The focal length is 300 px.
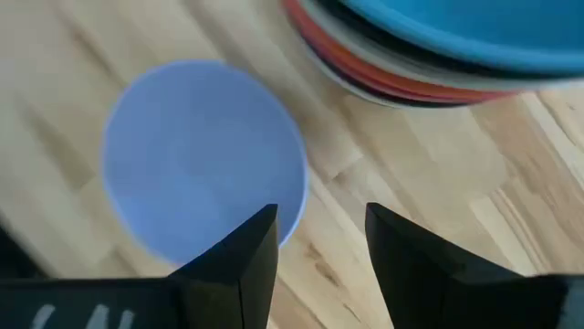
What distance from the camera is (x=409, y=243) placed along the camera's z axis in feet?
0.238

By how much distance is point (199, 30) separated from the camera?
0.253m

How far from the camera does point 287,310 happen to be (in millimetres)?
293

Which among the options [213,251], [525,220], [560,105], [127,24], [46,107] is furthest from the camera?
[46,107]

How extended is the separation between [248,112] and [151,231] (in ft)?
0.382

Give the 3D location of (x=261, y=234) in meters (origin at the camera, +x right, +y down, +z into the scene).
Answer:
(-0.010, 0.018, 0.079)

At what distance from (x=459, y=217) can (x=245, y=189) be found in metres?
0.180

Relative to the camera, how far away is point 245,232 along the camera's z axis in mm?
80

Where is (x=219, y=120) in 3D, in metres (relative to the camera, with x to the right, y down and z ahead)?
(-0.061, -0.036, 0.230)

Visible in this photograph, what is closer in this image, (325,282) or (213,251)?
(213,251)

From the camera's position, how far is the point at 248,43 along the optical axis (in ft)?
0.816

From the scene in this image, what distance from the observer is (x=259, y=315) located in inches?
3.05

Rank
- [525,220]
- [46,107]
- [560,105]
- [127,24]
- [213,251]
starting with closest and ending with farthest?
1. [213,251]
2. [560,105]
3. [525,220]
4. [127,24]
5. [46,107]

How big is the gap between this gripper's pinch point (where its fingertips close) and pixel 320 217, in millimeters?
163

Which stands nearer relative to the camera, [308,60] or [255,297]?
[255,297]

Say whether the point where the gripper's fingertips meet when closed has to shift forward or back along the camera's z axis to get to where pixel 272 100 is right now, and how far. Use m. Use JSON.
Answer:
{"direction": "forward", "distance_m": 0.108}

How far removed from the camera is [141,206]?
223 mm

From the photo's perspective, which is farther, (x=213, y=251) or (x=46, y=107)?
(x=46, y=107)

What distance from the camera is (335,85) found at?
0.244 meters

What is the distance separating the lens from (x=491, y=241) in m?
0.249

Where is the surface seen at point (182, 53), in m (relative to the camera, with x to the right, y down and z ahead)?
(-0.102, -0.099, 0.259)

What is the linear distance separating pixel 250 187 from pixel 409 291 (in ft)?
0.578

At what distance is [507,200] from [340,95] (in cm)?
16.2

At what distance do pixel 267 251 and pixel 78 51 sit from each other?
0.305m

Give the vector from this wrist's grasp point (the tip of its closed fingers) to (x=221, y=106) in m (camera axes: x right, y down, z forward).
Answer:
(-0.068, -0.063, 0.113)

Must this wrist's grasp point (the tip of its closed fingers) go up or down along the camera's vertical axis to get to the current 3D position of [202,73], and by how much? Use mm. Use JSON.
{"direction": "up", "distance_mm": 80}

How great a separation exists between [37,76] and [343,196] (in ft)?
1.042
